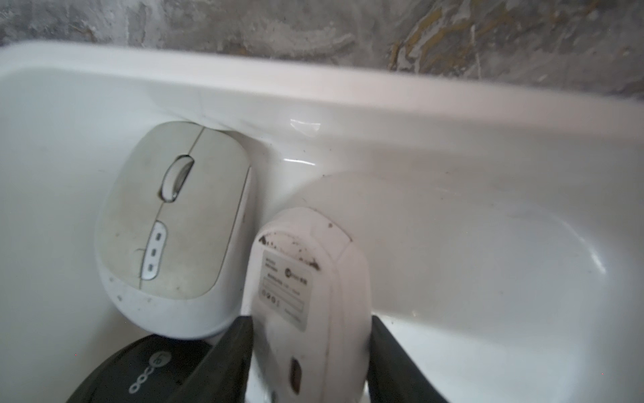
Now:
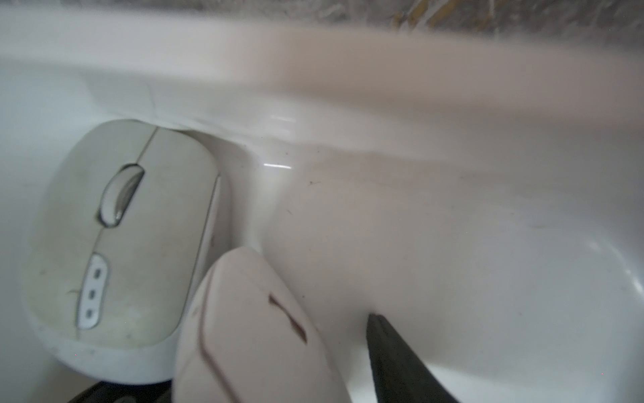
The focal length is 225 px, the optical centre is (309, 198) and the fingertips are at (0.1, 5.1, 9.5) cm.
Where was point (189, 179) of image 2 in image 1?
[227, 168]
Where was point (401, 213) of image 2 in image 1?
[400, 201]
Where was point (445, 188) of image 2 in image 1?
[437, 181]
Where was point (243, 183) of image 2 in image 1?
[266, 175]
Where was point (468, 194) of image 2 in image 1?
[456, 186]
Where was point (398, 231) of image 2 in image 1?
[397, 216]
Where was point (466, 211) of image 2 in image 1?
[454, 200]
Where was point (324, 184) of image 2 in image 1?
[334, 176]
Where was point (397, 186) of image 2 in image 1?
[397, 178]
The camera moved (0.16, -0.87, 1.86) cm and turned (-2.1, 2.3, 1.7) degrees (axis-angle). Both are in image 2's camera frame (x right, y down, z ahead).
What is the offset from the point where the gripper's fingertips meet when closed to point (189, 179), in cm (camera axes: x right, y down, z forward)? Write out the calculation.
Match in image 1: (227, 168)
Lens distortion: small
Without the rotation = (227, 168) rotated by (2.1, -2.3, -1.7) degrees = (215, 162)
Disparity in x = 215 - 189 = 26 px
Pixels from centre = 215 - 309 = -94 px
Depth = (focal length * move right - pixels from centre * move ahead) / disparity = (225 * 0.16 - (-94) * 1.86) / 26 = (36 - (-174.84)) / 26 = 210.84 / 26 = 8.1 cm
Right of the camera = (x - centre x) * depth / focal length = (189 - 309) * 8.1 / 225 = -4.3 cm
Down from the camera = (y - centre y) * depth / focal length = (179 - 198) * 8.1 / 225 = -0.7 cm
Offset = (right, down, depth) - fingertips = (-4.3, -0.7, 8.1) - (0.1, 5.1, 9.5) = (-4.4, -5.8, -1.4) cm
Between the fingers? no
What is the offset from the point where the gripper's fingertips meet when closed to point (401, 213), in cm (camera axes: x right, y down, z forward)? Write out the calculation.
Match in image 1: (400, 201)
Lens distortion: small
Without the rotation = (400, 201) rotated by (2.1, -2.3, -1.7) degrees = (390, 190)
Disparity in y = 190 - 213 = -23 px
Pixels from centre = 190 - 198 = -8 px
Depth = (focal length * move down - pixels from centre * move ahead) / disparity = (225 * (-0.87) - (-8) * 1.86) / (-23) = (-195.75 - (-14.88)) / (-23) = -180.87 / (-23) = 7.9 cm
Right of the camera = (x - centre x) * depth / focal length = (401 - 309) * 7.9 / 225 = 3.2 cm
Down from the camera = (y - centre y) * depth / focal length = (213 - 198) * 7.9 / 225 = 0.5 cm
Offset = (right, down, depth) - fingertips = (3.2, 0.5, 7.9) - (0.1, 5.1, 9.5) = (3.1, -4.6, -1.6) cm
Between the fingers? no
